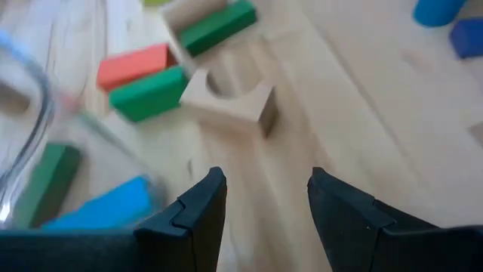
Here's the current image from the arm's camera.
Operator: Which of the two gets the larger horizontal pixel coordinate, the tan arch block at [230, 102] or the red bar at [133, 65]?
Robot: The tan arch block
Operator: Sweeping your eyes across the image from left to right, which do you reach first, the tan arch block at [230, 102] or the red bar at [133, 65]?
Robot: The red bar
Operator: If the green bar at [149, 94] were pushed to the left in the image, would it end up nearer the photo's centre?
Robot: No
